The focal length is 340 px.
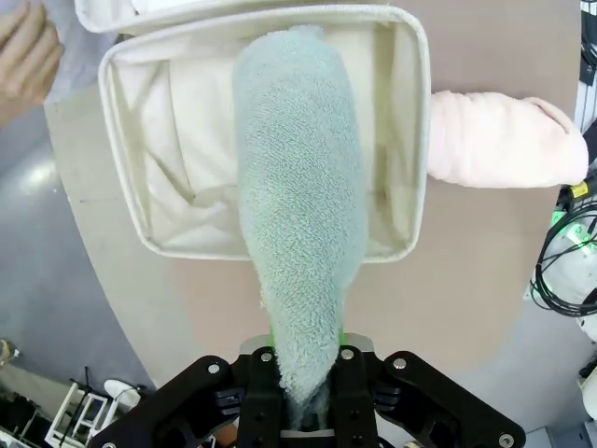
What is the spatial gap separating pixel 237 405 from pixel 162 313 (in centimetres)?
191.1

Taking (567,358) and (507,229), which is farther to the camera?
(567,358)

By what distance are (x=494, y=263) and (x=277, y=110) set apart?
459 millimetres

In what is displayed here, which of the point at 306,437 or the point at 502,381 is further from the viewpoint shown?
the point at 502,381

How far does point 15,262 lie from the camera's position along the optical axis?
1.77m

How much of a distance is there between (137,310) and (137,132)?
177.7 centimetres

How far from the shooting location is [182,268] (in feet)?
1.65

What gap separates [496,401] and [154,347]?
2794 millimetres

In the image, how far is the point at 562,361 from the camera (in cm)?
201.6

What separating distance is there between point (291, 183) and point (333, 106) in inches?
1.94

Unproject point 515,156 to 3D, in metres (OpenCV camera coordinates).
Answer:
(0.228, -0.074, 0.295)

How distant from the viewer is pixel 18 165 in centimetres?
138.4

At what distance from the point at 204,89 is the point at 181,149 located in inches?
3.28

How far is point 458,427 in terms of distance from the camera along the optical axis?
0.247 feet

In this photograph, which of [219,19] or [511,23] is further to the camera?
[511,23]

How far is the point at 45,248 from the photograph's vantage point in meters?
1.66

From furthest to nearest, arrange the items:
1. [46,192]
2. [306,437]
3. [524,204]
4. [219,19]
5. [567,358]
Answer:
1. [567,358]
2. [46,192]
3. [524,204]
4. [219,19]
5. [306,437]

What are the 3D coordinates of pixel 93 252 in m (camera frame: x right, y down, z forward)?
(-1.118, 0.139, 1.628)

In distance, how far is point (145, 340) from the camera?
196.4 centimetres

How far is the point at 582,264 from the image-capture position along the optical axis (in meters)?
0.50

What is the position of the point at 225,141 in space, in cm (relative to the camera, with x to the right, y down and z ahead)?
(-8.6, -10.3, 39.1)

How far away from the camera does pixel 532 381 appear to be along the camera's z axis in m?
2.15

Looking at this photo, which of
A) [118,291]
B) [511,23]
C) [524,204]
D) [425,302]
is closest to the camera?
[511,23]
